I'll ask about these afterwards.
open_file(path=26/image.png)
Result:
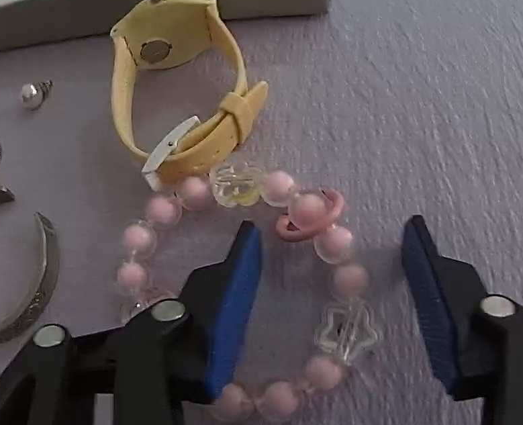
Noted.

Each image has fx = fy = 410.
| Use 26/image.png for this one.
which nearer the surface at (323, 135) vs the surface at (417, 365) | surface at (417, 365) |
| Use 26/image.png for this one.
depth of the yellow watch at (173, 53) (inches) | 6.8 |
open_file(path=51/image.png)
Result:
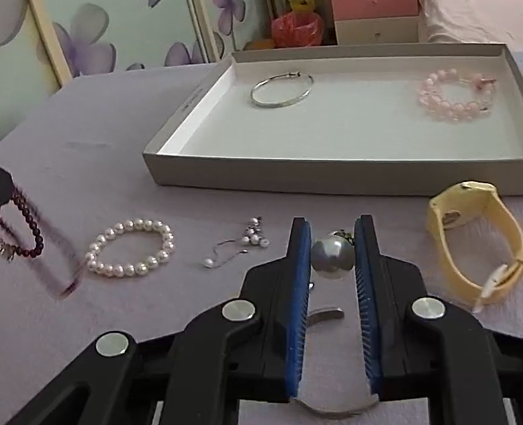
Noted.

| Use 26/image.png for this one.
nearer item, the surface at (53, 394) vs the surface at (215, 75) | surface at (53, 394) |
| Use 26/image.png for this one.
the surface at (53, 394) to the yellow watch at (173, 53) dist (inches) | 6.0 |
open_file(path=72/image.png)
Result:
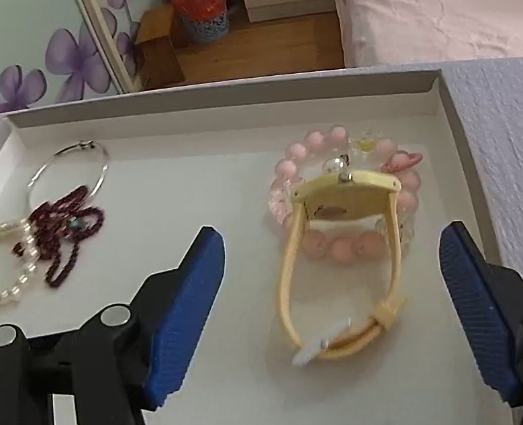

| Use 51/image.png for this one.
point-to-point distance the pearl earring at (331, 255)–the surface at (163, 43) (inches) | 57.4 |
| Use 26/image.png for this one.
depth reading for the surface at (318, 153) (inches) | 5.8 |
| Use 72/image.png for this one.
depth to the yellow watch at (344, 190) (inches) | 6.7 |
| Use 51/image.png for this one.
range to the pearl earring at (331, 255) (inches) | 4.8 |
